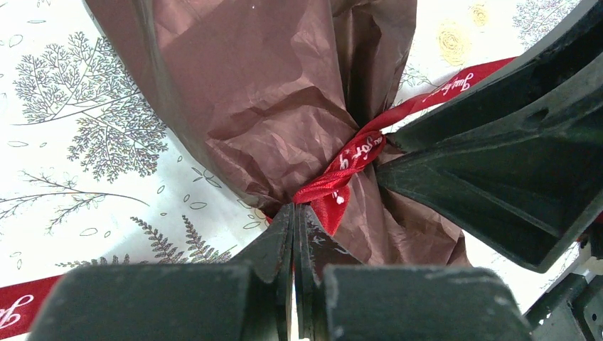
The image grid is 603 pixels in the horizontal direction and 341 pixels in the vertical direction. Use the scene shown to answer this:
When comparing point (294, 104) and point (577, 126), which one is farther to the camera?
point (294, 104)

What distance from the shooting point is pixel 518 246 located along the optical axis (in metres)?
0.123

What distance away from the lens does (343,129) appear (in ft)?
0.529

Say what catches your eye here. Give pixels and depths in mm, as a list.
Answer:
- red ribbon (342, 167): 158 mm
- wrapping paper (249, 93): 138 mm

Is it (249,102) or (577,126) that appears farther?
(249,102)

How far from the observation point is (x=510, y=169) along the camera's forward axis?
0.109 meters

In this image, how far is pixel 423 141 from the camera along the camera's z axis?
0.170m

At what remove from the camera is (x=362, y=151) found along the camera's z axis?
163 mm

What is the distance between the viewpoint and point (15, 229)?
0.521 feet

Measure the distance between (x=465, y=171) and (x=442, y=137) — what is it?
4.4cm

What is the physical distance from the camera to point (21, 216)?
0.160 metres

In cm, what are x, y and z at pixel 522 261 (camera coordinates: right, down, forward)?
(8.8, 3.5, 12.1)

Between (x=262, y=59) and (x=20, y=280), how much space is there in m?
0.169

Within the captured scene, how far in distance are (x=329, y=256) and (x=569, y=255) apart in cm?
32.0

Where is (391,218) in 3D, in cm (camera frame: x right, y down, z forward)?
(5.6, 2.8, 19.3)

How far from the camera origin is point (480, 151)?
111 millimetres

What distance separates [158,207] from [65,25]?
11.7cm

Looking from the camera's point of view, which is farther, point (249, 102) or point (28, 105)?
point (28, 105)
